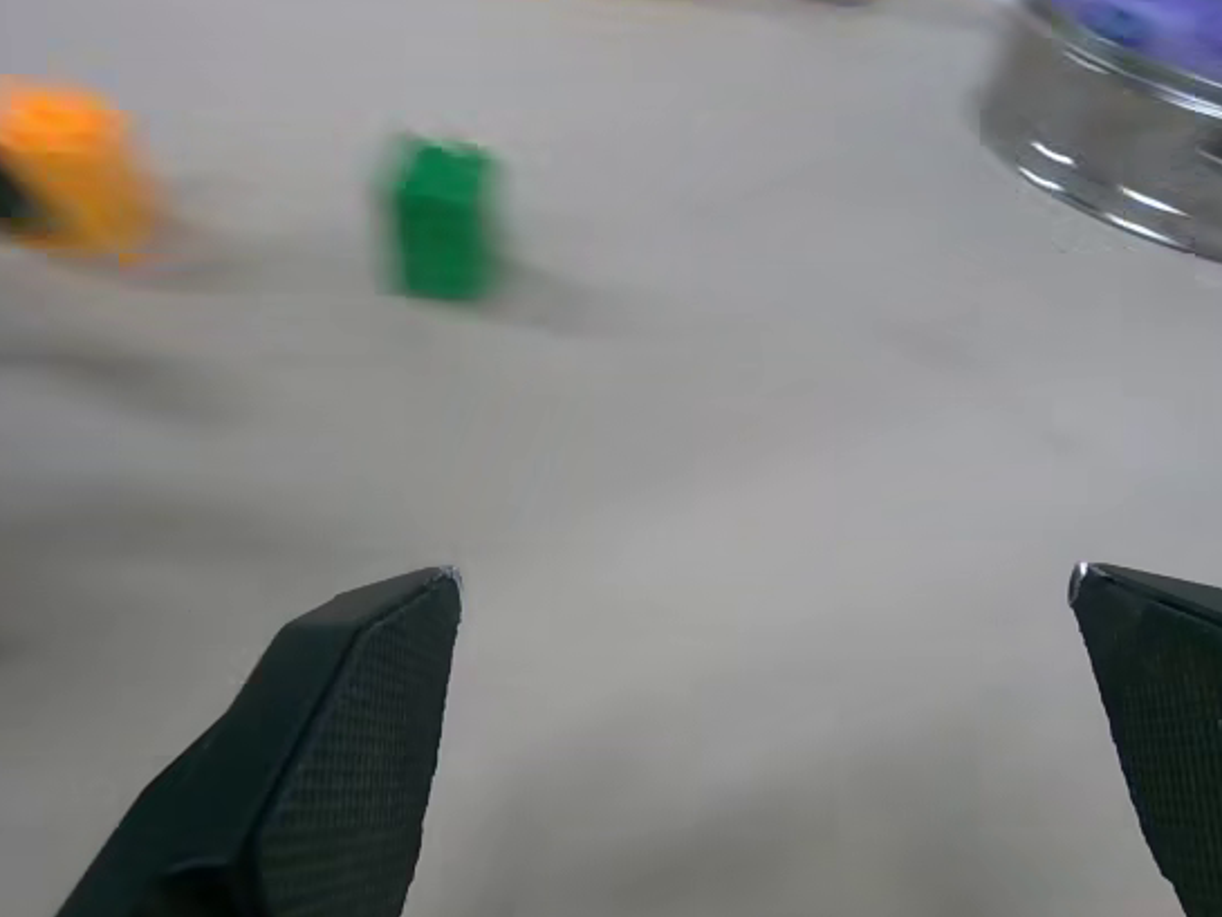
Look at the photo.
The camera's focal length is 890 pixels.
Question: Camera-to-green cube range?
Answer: 25.9 centimetres

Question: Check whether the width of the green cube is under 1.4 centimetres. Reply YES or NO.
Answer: NO

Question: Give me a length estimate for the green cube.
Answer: 4.7 centimetres

